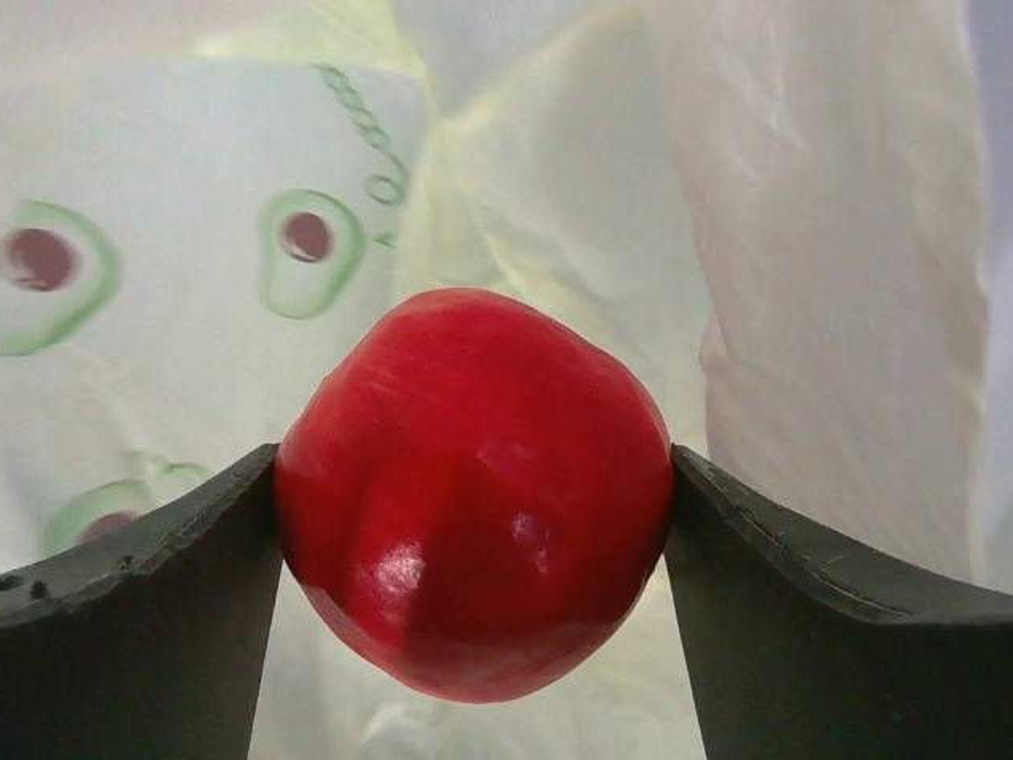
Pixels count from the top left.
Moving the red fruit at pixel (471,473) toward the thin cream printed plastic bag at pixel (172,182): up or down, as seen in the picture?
up
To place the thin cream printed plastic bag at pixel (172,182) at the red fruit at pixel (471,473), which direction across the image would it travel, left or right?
right
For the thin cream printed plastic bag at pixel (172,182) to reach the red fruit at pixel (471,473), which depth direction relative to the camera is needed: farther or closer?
closer
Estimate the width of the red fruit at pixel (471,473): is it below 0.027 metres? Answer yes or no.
no
